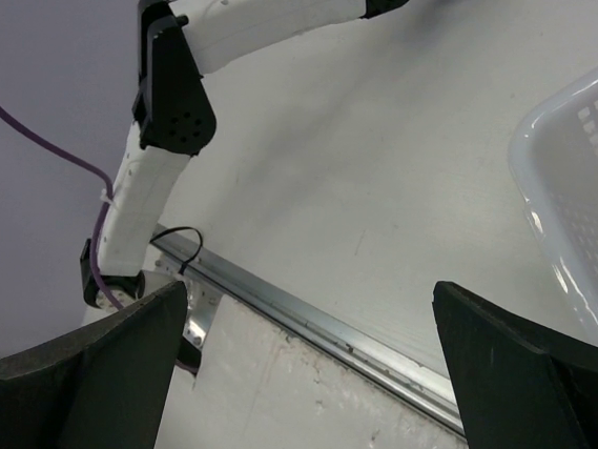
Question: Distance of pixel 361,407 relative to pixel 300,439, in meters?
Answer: My estimate is 0.085 m.

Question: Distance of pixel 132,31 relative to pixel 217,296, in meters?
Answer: My estimate is 0.526 m.

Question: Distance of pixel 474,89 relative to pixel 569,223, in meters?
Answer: My estimate is 0.215 m.

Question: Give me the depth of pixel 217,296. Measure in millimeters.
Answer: The depth is 589 mm.

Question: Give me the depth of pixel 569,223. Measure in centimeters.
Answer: Maybe 24.7 cm.

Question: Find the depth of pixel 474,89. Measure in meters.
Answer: 0.413 m, roughly.

